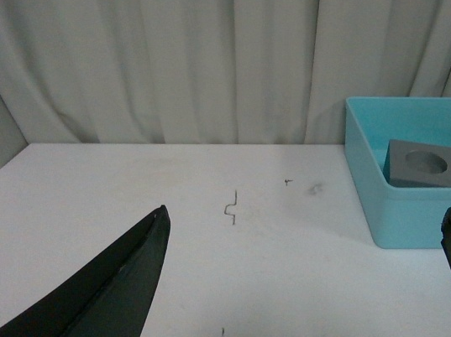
**Move the jaws to point at the blue box at [404, 215]: how far each way?**
Right by 144 mm, down by 191 mm

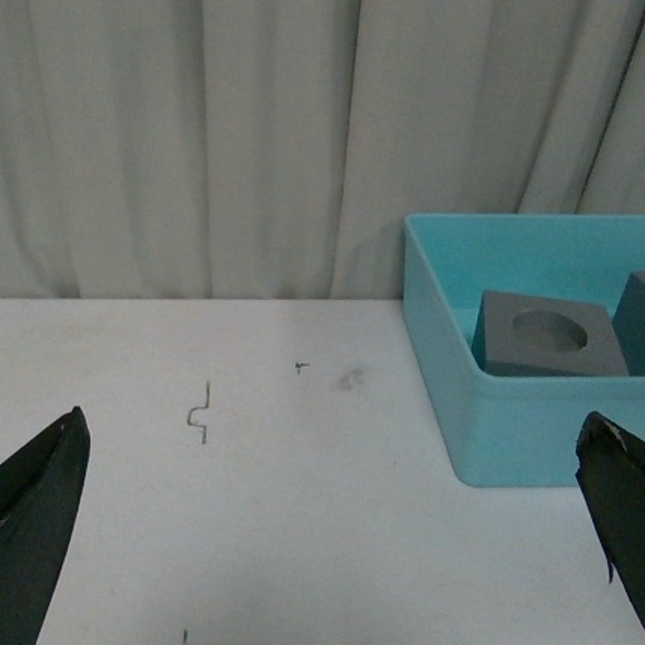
**Move the jaws to point at the blue box at [510, 427]: how far each way?**
Right by 144 mm, down by 191 mm

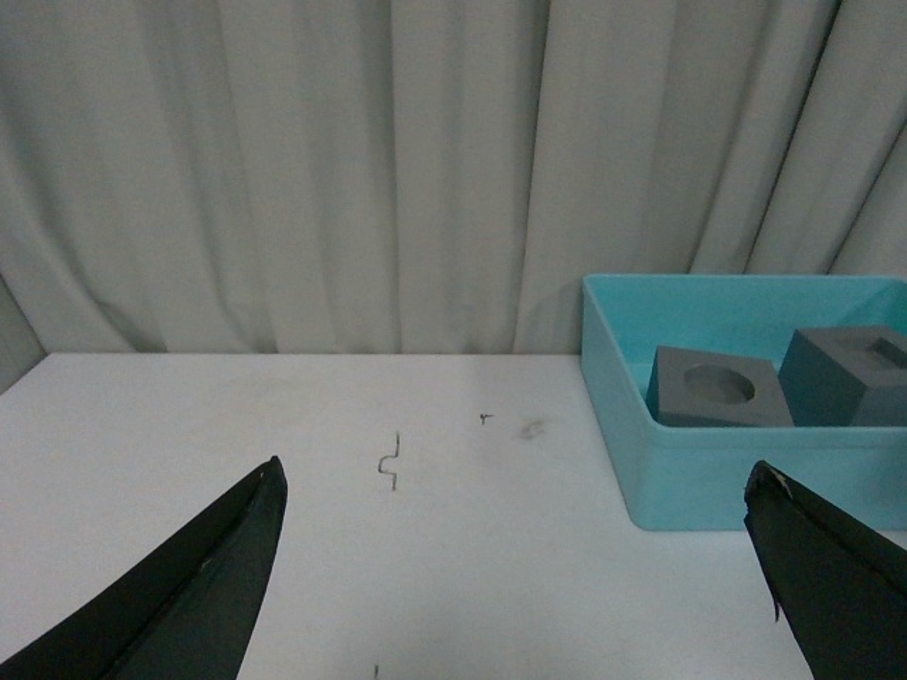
**Move the jaws to point at the blue box at [682, 475]: how far each way?**
Right by 145 mm, down by 192 mm

